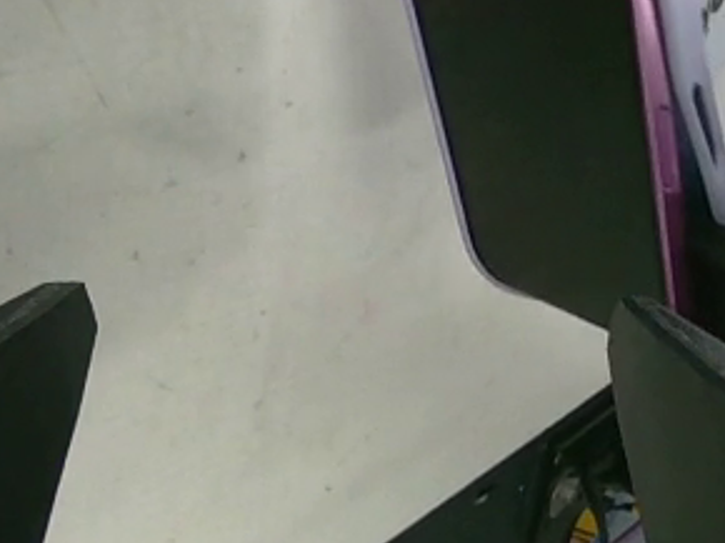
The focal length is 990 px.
Quick one: depth of the spot at pixel (706, 8)?
(A) 453 mm
(B) 942 mm
A
quick check: the spot at pixel (203, 253) or the spot at pixel (646, 228) closer to cam?
(A) the spot at pixel (203, 253)
(B) the spot at pixel (646, 228)
B
How far are the spot at pixel (581, 91) and the spot at pixel (706, 8) from each other?
(A) 132 mm
(B) 281 mm
B
